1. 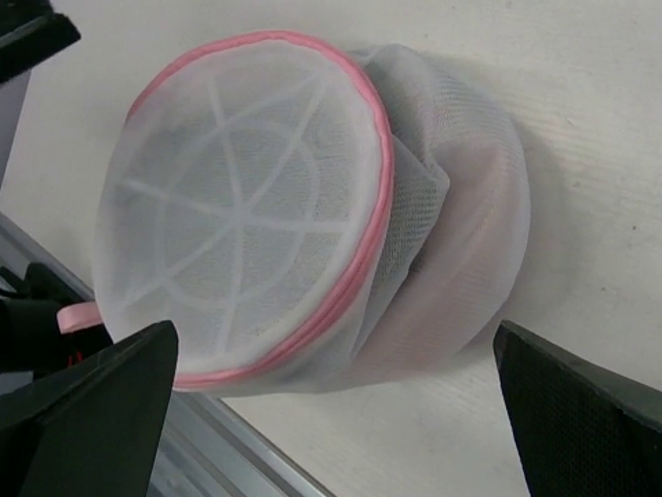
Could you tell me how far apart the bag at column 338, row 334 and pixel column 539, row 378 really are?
Pixel column 539, row 378 lies at a distance from the bag at column 338, row 334 of about 3.8 inches.

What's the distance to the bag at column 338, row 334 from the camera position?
In this image, the depth of the bag at column 338, row 334 is roughly 8.0 inches.

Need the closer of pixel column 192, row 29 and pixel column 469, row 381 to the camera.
The nearer to the camera, of pixel column 192, row 29 and pixel column 469, row 381, is pixel column 469, row 381.

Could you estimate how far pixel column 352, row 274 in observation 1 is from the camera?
The scene depth at pixel column 352, row 274 in observation 1 is 7.7 inches.

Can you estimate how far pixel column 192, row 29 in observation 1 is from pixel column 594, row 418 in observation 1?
The distance separating pixel column 594, row 418 in observation 1 and pixel column 192, row 29 in observation 1 is roughly 17.3 inches.

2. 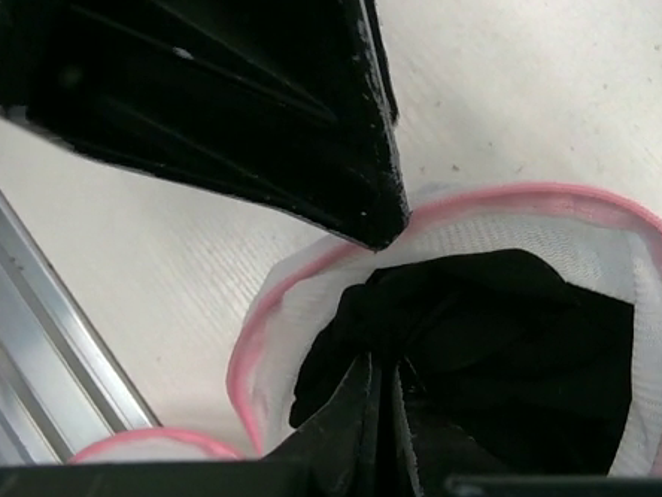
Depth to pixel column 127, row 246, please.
Pixel column 127, row 246 appears at a camera distance of 11.9 inches.

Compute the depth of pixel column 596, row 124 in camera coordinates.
Along the camera's viewing axis, pixel column 596, row 124 is 10.5 inches out.

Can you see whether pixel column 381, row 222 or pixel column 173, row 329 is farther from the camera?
Between pixel column 381, row 222 and pixel column 173, row 329, the one lying at greater depth is pixel column 173, row 329.

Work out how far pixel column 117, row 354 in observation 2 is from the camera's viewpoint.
The camera is separated from pixel column 117, row 354 in observation 2 by 11.6 inches.

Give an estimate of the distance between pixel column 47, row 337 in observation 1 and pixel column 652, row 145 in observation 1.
From pixel column 47, row 337 in observation 1 to pixel column 652, row 145 in observation 1 it is 17.8 inches.

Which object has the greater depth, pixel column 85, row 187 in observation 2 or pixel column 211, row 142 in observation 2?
Out of pixel column 85, row 187 in observation 2 and pixel column 211, row 142 in observation 2, the one further from the camera is pixel column 85, row 187 in observation 2.

